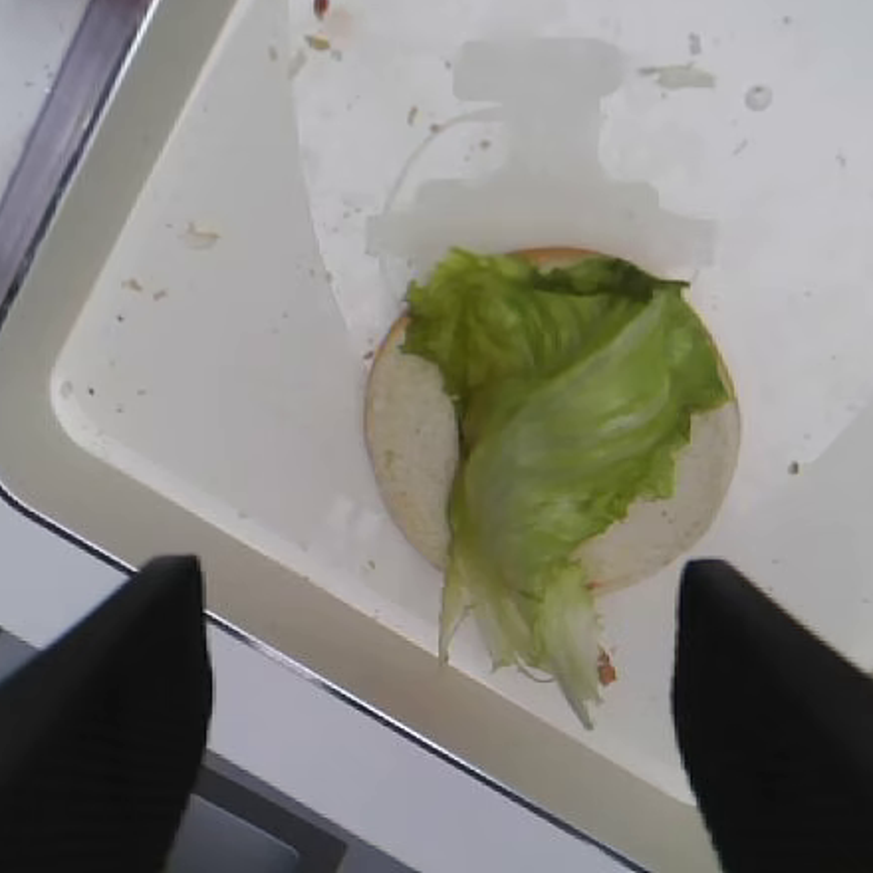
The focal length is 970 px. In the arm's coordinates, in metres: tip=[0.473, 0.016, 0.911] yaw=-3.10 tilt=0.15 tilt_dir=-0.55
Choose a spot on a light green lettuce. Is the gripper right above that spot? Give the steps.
Light green lettuce: pixel (568, 417)
Where the gripper would land: (500, 375)
Offset right in the image ≈ 0.016 m
Offset up in the image ≈ -0.006 m
Image right, in the arm's axes = (cos(yaw), sin(yaw)) = (cos(-3.10), sin(-3.10)) = (-0.999, -0.042)
Image up, in the arm's axes = (-sin(yaw), cos(yaw)) = (0.042, -0.999)
Move = offset right × image right + offset up × image up = 0.016 × (-0.999, -0.042) + (-0.006) × (0.042, -0.999) = (-0.016, 0.005) m
Goal = tip + move = (0.473, 0.016) + (-0.016, 0.005) = (0.457, 0.021) m
Length of the move = √((-0.016)² + 0.005²) = 0.017 m
Lined up (within 0.02 m)? 0.017 < 0.02, so yes
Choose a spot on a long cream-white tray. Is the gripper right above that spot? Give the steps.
Long cream-white tray: pixel (181, 338)
Where the gripper would land: (500, 375)
Offset right in the image ≈ -0.086 m
Offset up in the image ≈ -0.001 m
Image right, in the arm's axes = (cos(yaw), sin(yaw)) = (cos(-3.10), sin(-3.10)) = (-0.999, -0.042)
Image up, in the arm's axes = (-sin(yaw), cos(yaw)) = (0.042, -0.999)
Move = offset right × image right + offset up × image up = -0.086 × (-0.999, -0.042) + (-0.001) × (0.042, -0.999) = (0.086, 0.005) m
Goal = tip + move = (0.473, 0.016) + (0.086, 0.005) = (0.559, 0.021) m
Length of the move = √(0.086² + 0.005²) = 0.086 m
Lined up (within 0.02 m)? 0.086 ≥ 0.02, so no
